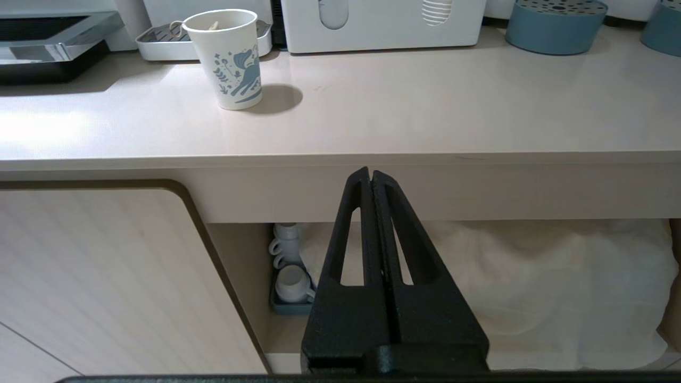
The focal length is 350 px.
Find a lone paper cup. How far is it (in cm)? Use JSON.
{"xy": [229, 58], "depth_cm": 35.3}
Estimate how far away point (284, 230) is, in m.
0.704
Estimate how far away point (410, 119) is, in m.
0.376
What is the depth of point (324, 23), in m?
0.483
